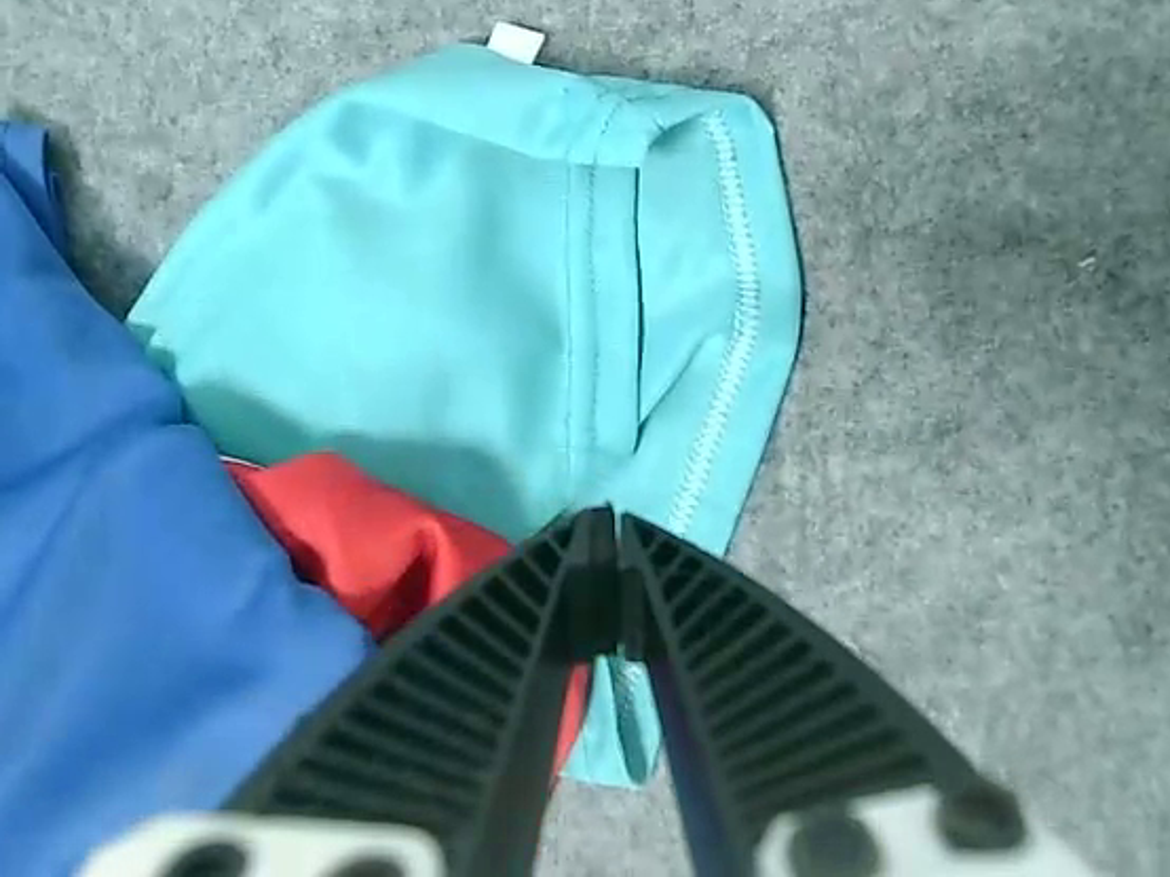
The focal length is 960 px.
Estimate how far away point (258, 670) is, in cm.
18.1
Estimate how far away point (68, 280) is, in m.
0.225
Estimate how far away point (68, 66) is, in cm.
24.1
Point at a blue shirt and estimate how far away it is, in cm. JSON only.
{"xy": [108, 601], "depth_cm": 19.3}
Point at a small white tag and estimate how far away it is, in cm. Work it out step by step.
Position in the image: (516, 39)
Edge pixels: (489, 33), (540, 50)
Size in pixels = sqrt((540 - 489)^2 + (50 - 33)^2) = 54 px
Real size ≈ 1.2 cm
Depth = focal length * real size / size in pixels = 960 * 1.2 / 54 = 21.3 cm
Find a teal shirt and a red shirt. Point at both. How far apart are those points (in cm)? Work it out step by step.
Teal shirt: pixel (486, 286), depth ≈ 21.5 cm
Red shirt: pixel (372, 537), depth ≈ 19.0 cm
Difference across the image ≈ 5.4 cm
Depth difference = 21.5 - 19.0 = 2.5 cm
Total distance = sqrt(difference across the image^2 + depth difference^2) = sqrt(5.4^2 + 2.5^2) = 6.0 cm
